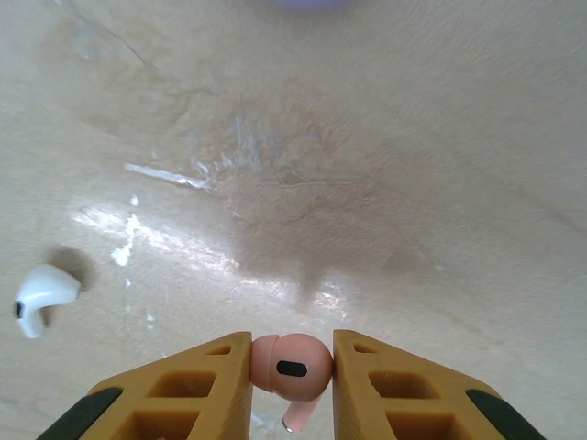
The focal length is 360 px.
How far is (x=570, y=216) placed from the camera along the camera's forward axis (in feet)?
0.352

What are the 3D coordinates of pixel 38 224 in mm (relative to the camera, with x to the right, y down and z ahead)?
(-85, 2, 120)

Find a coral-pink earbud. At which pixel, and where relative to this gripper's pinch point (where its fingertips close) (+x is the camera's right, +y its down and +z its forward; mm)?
(292,368), offset (-1, 0, -12)

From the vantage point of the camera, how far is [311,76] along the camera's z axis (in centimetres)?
10.0

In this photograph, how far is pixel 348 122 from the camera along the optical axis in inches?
4.07

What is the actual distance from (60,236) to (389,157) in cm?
11.0

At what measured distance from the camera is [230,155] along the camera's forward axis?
0.108 meters

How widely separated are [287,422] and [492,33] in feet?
0.402

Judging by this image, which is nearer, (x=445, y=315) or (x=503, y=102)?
(x=503, y=102)

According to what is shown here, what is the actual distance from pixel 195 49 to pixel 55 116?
4.8 centimetres

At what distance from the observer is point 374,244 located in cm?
11.4

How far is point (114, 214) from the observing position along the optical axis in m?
0.117

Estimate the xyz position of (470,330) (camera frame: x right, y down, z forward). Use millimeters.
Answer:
(61, 38, 121)

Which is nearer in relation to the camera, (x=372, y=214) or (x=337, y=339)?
(x=337, y=339)

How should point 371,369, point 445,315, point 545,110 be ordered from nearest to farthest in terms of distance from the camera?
point 371,369
point 545,110
point 445,315

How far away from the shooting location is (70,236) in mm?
120

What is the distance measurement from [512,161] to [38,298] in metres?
0.151

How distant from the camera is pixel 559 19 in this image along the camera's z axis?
92 mm
